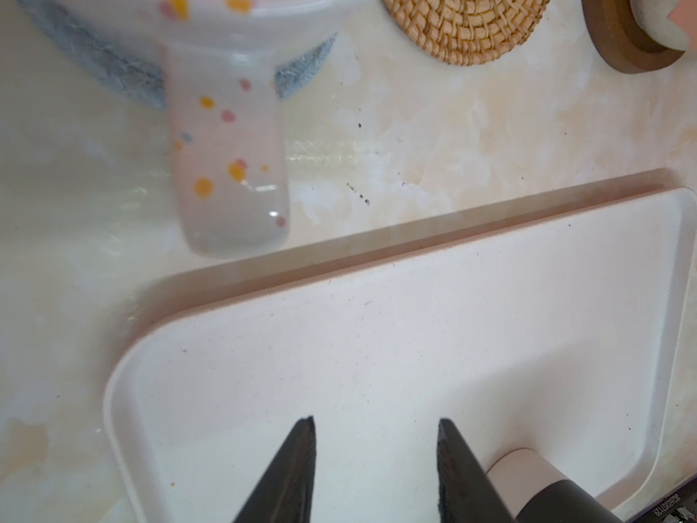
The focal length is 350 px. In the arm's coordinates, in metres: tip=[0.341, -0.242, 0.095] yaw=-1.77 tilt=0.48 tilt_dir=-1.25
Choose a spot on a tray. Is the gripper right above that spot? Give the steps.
Tray: at (513, 329)
Going straight down, the gripper lands at: (307, 312)
Gap right in the image: about 0.131 m
Gap up in the image: about -0.036 m
Image right, in the arm's axes = (cos(yaw), sin(yaw)) = (cos(-1.77), sin(-1.77)) = (-0.198, -0.980)
Image up, in the arm's axes = (-sin(yaw), cos(yaw)) = (0.980, -0.198)
Move = gap right * image right + gap up * image up = 0.131 * (-0.198, -0.980) + (-0.036) * (0.980, -0.198) = (-0.061, -0.121) m
Target = tip + move = (0.341, -0.242) + (-0.061, -0.121) = (0.280, -0.363) m
Length of the move = sqrt((-0.061)^2 + (-0.121)^2) = 0.136 m
Lined up (within 0.02 m)? 0.136 >= 0.02, so no
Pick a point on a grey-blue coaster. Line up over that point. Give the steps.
Grey-blue coaster: at (130, 75)
Going straight down, the gripper lands at: (307, 312)
Gap right in the image: about -0.056 m
Gap up in the image: about 0.093 m
Image right, in the arm's axes = (cos(yaw), sin(yaw)) = (cos(-1.77), sin(-1.77)) = (-0.198, -0.980)
Image up, in the arm's axes = (-sin(yaw), cos(yaw)) = (0.980, -0.198)
Move = gap right * image right + gap up * image up = -0.056 * (-0.198, -0.980) + 0.093 * (0.980, -0.198) = (0.102, 0.036) m
Target = tip + move = (0.341, -0.242) + (0.102, 0.036) = (0.443, -0.206) m
Length of the move = sqrt(0.102^2 + 0.036^2) = 0.108 m
Already lined up (within 0.02 m)? 0.108 >= 0.02, so no
